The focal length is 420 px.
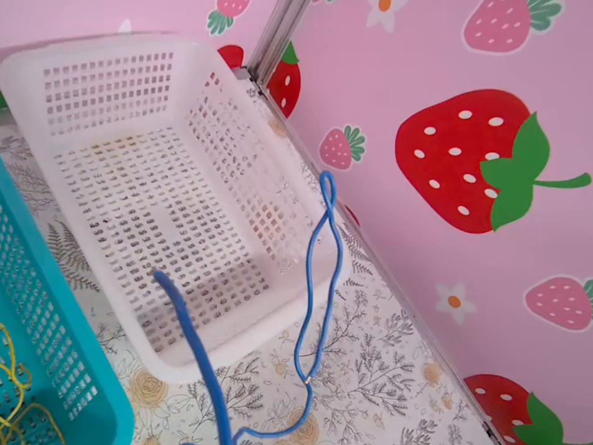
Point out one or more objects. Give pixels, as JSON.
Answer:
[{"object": "blue cable", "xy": [207, 360]}]

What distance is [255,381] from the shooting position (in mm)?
461

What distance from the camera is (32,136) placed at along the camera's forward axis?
1.154ft

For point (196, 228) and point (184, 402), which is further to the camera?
point (196, 228)

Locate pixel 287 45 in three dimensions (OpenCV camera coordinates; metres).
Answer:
(-0.025, -0.270, 0.722)

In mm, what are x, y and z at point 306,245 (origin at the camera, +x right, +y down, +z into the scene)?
(6, 28, 502)

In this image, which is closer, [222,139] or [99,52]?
[99,52]

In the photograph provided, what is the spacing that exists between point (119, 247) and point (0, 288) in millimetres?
126

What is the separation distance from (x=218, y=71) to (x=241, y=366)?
1.100ft

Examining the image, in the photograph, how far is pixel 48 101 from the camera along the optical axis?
0.43 metres

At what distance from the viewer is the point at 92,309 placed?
40.2 centimetres

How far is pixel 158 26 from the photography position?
559 mm

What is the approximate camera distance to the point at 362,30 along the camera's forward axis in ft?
2.06

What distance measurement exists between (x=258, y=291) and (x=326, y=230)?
11.1cm

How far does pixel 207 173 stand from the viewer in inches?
22.01

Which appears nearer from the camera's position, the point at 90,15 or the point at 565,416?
the point at 90,15

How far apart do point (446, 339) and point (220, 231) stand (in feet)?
1.28

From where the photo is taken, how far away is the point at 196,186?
1.778 feet
